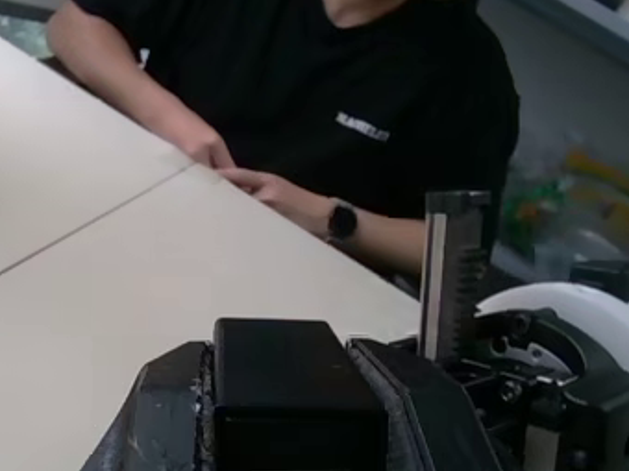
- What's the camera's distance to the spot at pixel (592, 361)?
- Roughly 16.5 centimetres
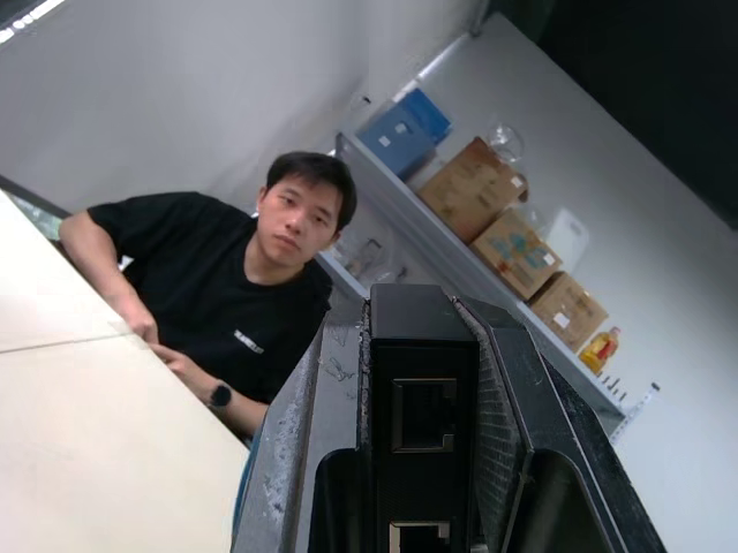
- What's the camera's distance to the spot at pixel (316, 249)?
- Roughly 95.1 centimetres
